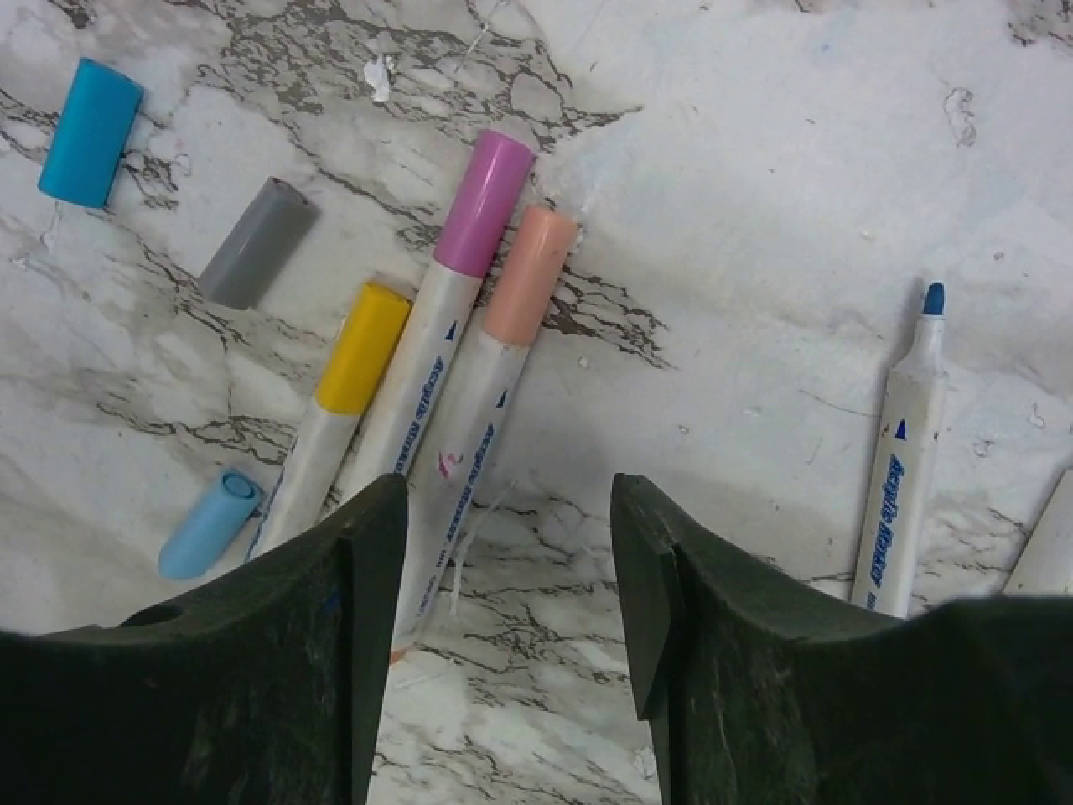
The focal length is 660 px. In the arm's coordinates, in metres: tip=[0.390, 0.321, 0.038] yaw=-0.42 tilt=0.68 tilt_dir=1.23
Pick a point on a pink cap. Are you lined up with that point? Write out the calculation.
Pink cap: at (483, 202)
Where the gripper would land if lowered straight down: (516, 463)
Offset right in the picture ≈ -0.006 m
Offset up in the picture ≈ 0.062 m
Picture right, in the arm's axes = (cos(yaw), sin(yaw)) = (cos(-0.42), sin(-0.42)) = (0.913, -0.408)
Picture up, in the arm's axes = (-sin(yaw), cos(yaw)) = (0.408, 0.913)
Move = offset right · picture right + offset up · picture up = -0.006 · (0.913, -0.408) + 0.062 · (0.408, 0.913) = (0.020, 0.059) m
New position = tip + move = (0.390, 0.321) + (0.020, 0.059) = (0.410, 0.380) m
Distance to move = √(0.020² + 0.059²) = 0.062 m
Lined up (within 0.02 m)? 0.062 ≥ 0.02, so no
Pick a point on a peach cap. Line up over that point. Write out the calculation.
Peach cap: at (530, 252)
Where the gripper would land if lowered straight down: (516, 463)
Offset right in the picture ≈ 0.004 m
Offset up in the picture ≈ 0.051 m
Picture right, in the arm's axes = (cos(yaw), sin(yaw)) = (cos(-0.42), sin(-0.42)) = (0.913, -0.408)
Picture up, in the arm's axes = (-sin(yaw), cos(yaw)) = (0.408, 0.913)
Move = offset right · picture right + offset up · picture up = 0.004 · (0.913, -0.408) + 0.051 · (0.408, 0.913) = (0.024, 0.045) m
New position = tip + move = (0.390, 0.321) + (0.024, 0.045) = (0.414, 0.366) m
Distance to move = √(0.024² + 0.045²) = 0.051 m
Lined up already (within 0.02 m)? 0.051 ≥ 0.02, so no
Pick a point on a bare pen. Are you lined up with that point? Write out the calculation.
Bare pen: at (904, 453)
Where the gripper would land if lowered straight down: (516, 463)
Offset right in the picture ≈ 0.090 m
Offset up in the picture ≈ 0.006 m
Picture right, in the arm's axes = (cos(yaw), sin(yaw)) = (cos(-0.42), sin(-0.42)) = (0.913, -0.408)
Picture up, in the arm's axes = (-sin(yaw), cos(yaw)) = (0.408, 0.913)
Move = offset right · picture right + offset up · picture up = 0.090 · (0.913, -0.408) + 0.006 · (0.408, 0.913) = (0.085, -0.031) m
New position = tip + move = (0.390, 0.321) + (0.085, -0.031) = (0.475, 0.290) m
Distance to move = √(0.085² + (-0.031)²) = 0.090 m
Lined up (within 0.02 m)? 0.090 ≥ 0.02, so no
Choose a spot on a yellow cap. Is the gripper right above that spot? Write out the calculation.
Yellow cap: at (364, 347)
Where the gripper would land if lowered straight down: (516, 463)
Offset right in the picture ≈ -0.034 m
Offset up in the picture ≈ 0.031 m
Picture right, in the arm's axes = (cos(yaw), sin(yaw)) = (cos(-0.42), sin(-0.42)) = (0.913, -0.408)
Picture up, in the arm's axes = (-sin(yaw), cos(yaw)) = (0.408, 0.913)
Move = offset right · picture right + offset up · picture up = -0.034 · (0.913, -0.408) + 0.031 · (0.408, 0.913) = (-0.018, 0.042) m
New position = tip + move = (0.390, 0.321) + (-0.018, 0.042) = (0.372, 0.363) m
Distance to move = √((-0.018)² + 0.042²) = 0.046 m
Lined up (within 0.02 m)? 0.046 ≥ 0.02, so no
